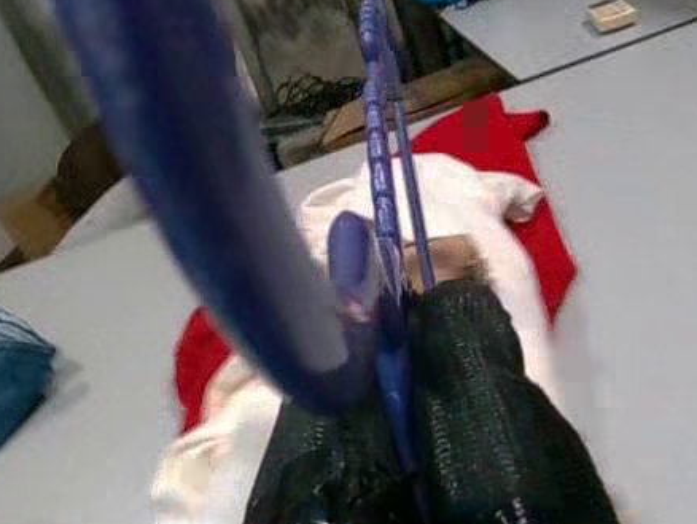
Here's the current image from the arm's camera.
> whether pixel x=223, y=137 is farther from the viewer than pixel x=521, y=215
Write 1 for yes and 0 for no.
0
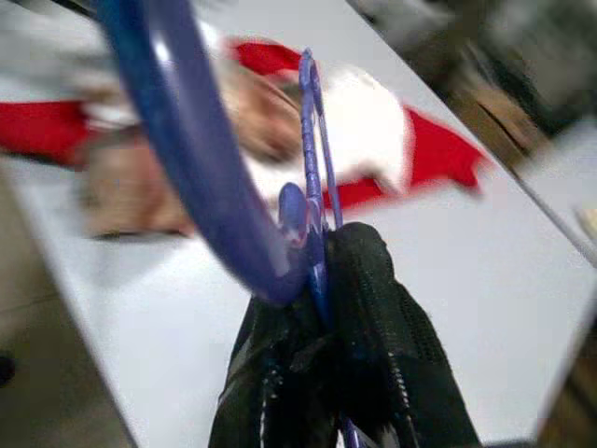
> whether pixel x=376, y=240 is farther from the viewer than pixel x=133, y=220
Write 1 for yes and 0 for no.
0
